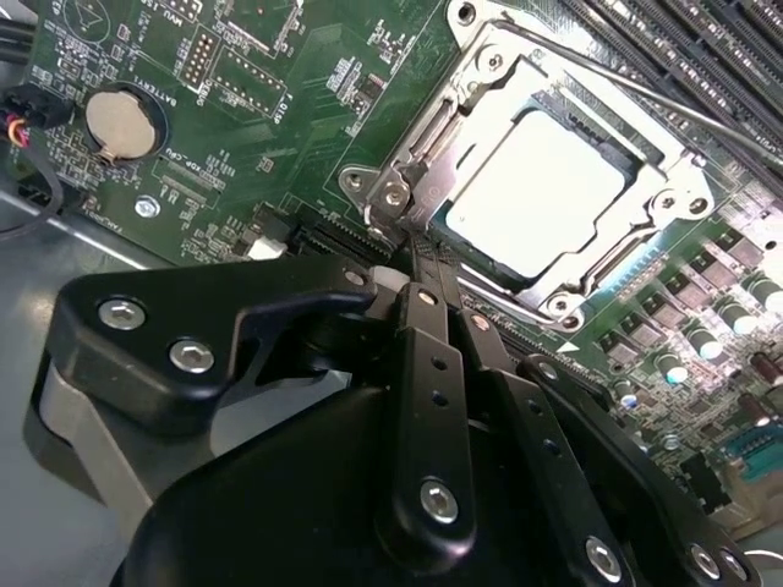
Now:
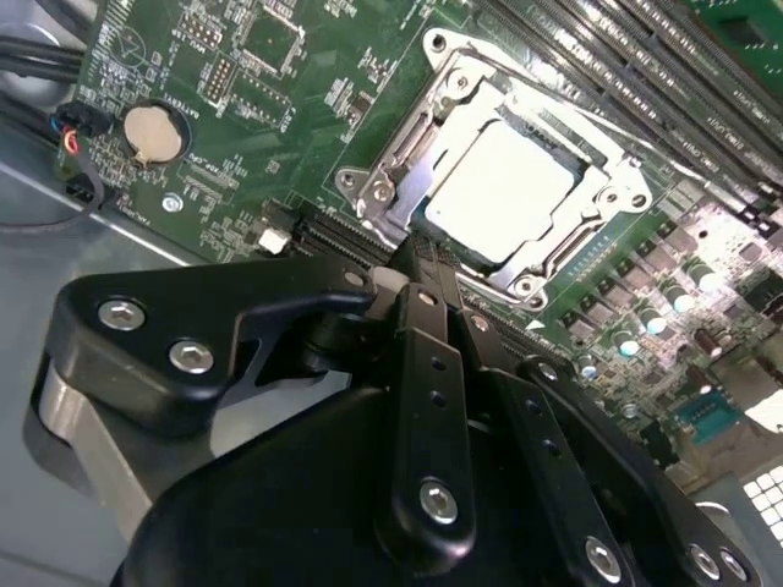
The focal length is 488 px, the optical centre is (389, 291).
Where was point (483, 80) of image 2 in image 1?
[521, 59]
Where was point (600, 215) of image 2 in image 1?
[652, 223]
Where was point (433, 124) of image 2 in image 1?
[458, 113]
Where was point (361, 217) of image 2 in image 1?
[369, 224]
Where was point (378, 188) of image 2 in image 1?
[390, 191]
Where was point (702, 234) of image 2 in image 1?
[770, 245]
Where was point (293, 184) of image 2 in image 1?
[289, 185]
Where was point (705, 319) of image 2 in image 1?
[765, 342]
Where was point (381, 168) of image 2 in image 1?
[394, 166]
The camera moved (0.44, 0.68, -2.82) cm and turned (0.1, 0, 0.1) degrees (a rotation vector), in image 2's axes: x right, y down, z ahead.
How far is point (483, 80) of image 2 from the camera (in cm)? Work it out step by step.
In image 1: (521, 59)
Lens distortion: small
Without the rotation = (521, 59) rotated by (-0.1, 0, -0.1) degrees = (520, 60)
Parallax in x = 520 − 483 = 37 px
Pixels from centre = 520 − 389 = 131 px
Depth = (focal length × move right − pixels from centre × move ahead) / parallax = (488 × 0.44 − 131 × (-2.82)) / 37 = (214.72 − (-369.42)) / 37 = 584.14 / 37 = 15.8 cm
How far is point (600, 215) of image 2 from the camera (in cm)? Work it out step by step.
In image 1: (652, 223)
Lens distortion: small
Without the rotation = (652, 223) rotated by (-0.1, 0, -0.1) degrees = (652, 223)
Parallax in x = 652 − 600 = 52 px
Pixels from centre = 652 − 389 = 263 px
Depth = (focal length × move right − pixels from centre × move ahead) / parallax = (488 × 0.44 − 263 × (-2.82)) / 52 = (214.72 − (-741.66)) / 52 = 956.38 / 52 = 18.4 cm
